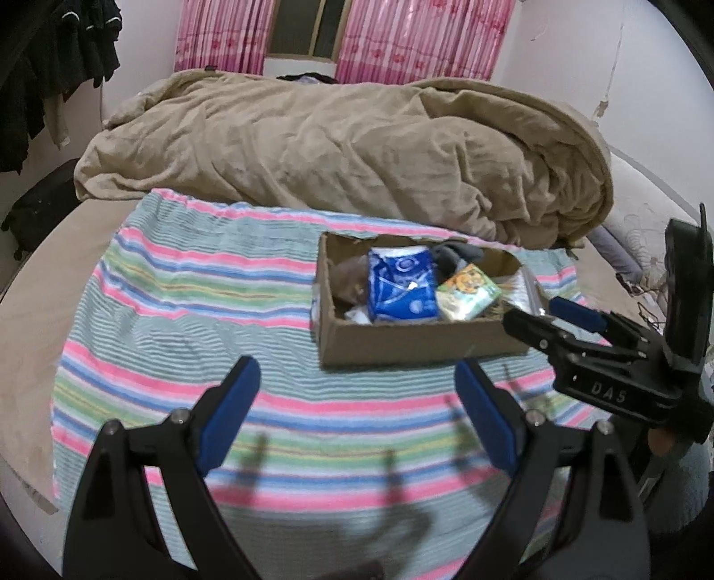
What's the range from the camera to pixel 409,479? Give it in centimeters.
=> around 16.8 centimeters
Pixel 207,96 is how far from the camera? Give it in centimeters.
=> around 41.2 centimeters
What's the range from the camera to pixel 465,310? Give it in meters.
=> around 0.235 meters
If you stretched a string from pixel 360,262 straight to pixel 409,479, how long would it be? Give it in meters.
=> around 0.200 meters
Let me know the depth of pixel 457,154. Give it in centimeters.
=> around 39.8 centimeters
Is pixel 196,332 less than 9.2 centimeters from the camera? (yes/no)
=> no
